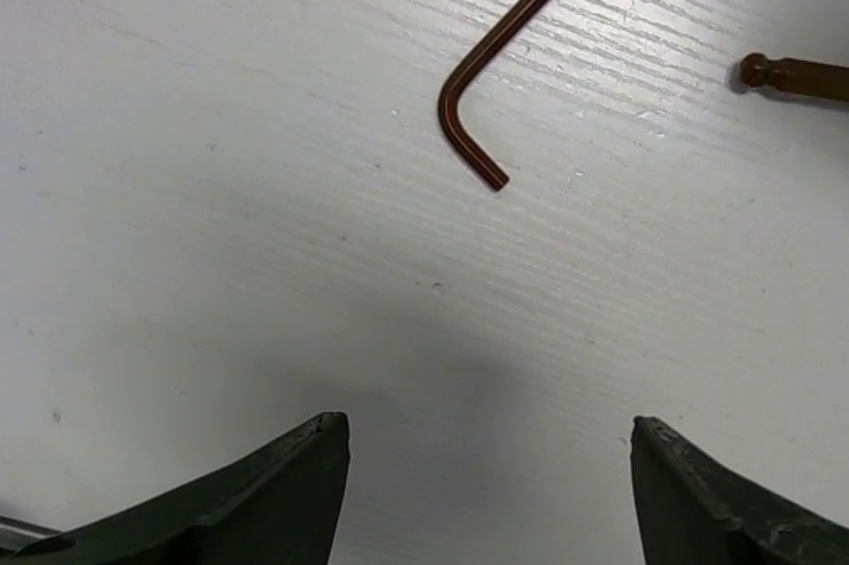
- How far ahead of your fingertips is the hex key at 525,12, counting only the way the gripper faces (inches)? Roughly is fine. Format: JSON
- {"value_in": 5}
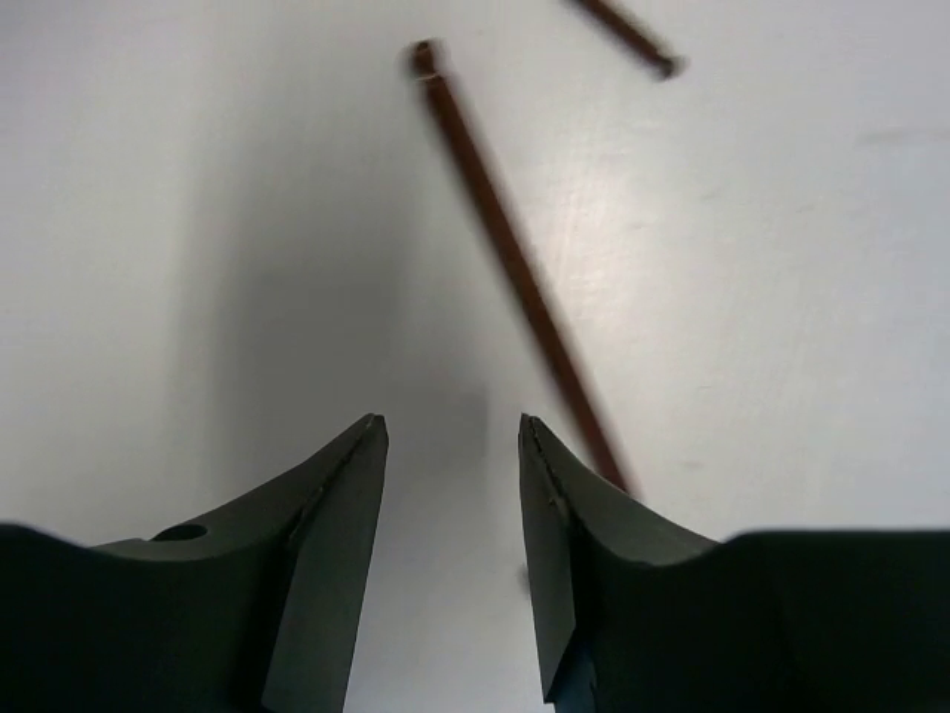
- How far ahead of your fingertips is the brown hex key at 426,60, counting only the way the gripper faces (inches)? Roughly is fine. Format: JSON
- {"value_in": 4}
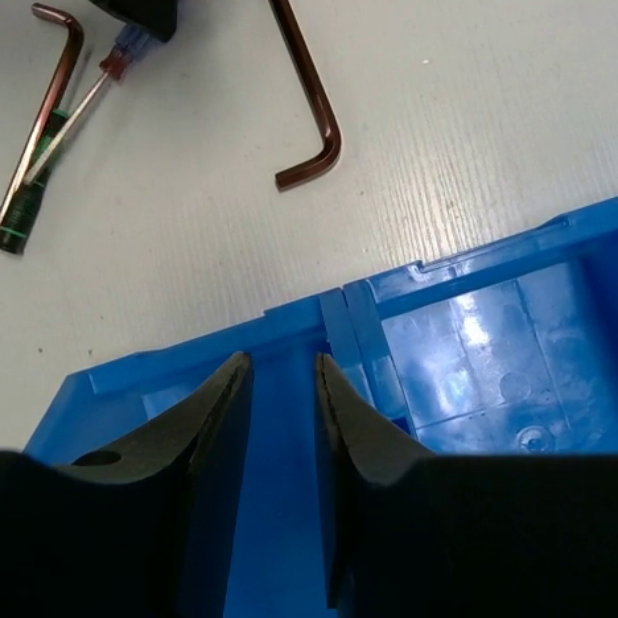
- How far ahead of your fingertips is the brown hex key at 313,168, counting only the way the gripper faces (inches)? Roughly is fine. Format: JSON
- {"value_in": 7}
